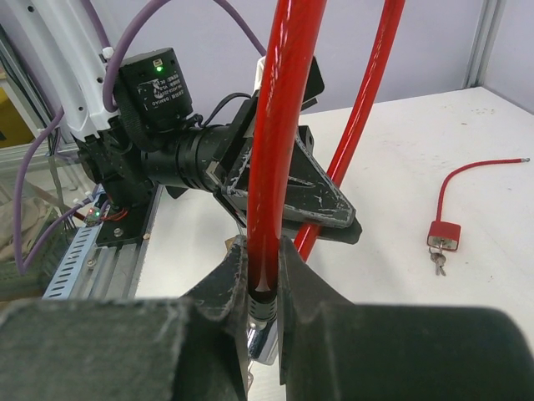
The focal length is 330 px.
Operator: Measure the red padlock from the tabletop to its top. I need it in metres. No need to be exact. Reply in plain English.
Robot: It stands 0.02 m high.
